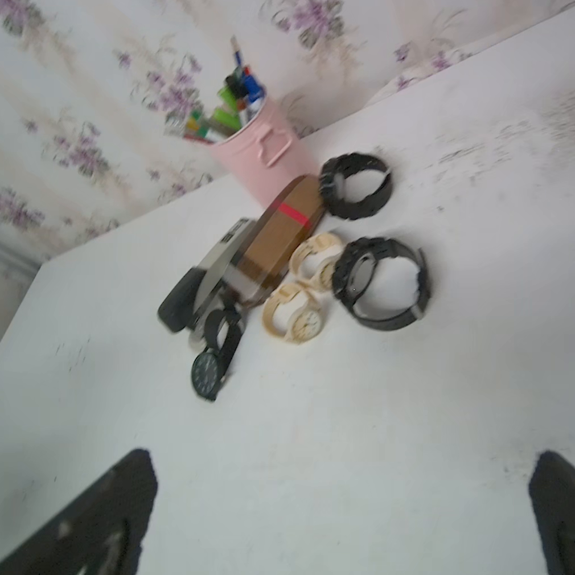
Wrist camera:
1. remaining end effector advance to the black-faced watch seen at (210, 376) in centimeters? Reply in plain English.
22.4 centimetres along the approach axis.
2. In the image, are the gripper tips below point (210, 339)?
Yes.
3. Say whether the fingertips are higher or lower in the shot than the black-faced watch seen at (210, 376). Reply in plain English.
In the shot, the fingertips appear lower than the black-faced watch seen at (210, 376).
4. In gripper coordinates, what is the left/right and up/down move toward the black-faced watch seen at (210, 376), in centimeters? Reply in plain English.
The gripper should go 12.6 centimetres to the left and 18.0 centimetres down.
